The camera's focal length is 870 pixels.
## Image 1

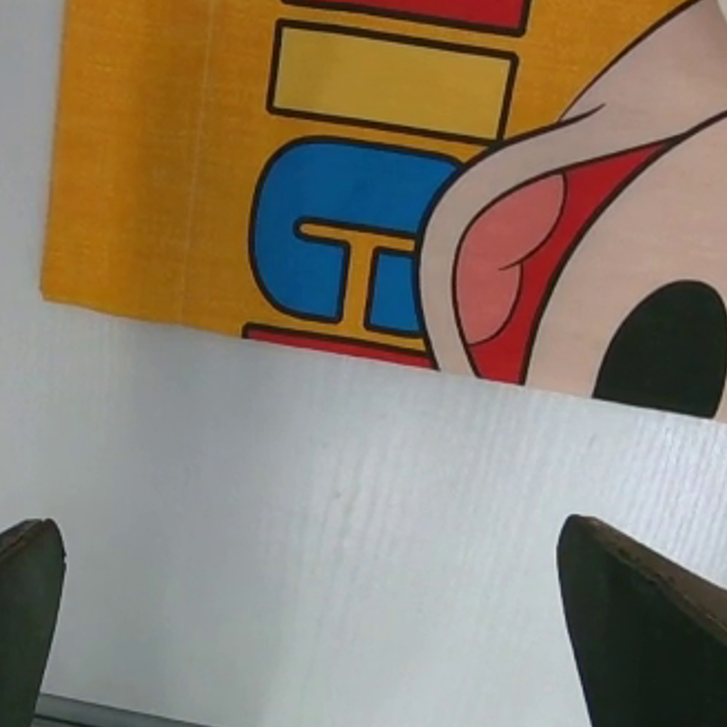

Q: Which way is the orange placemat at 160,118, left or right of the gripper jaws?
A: left
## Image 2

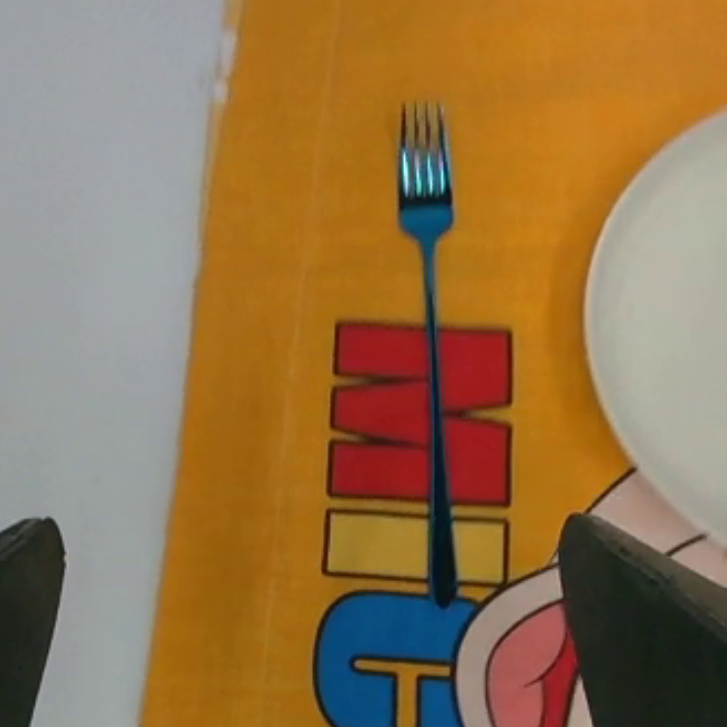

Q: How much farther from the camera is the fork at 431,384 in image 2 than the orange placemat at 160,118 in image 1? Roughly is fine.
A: 9 cm
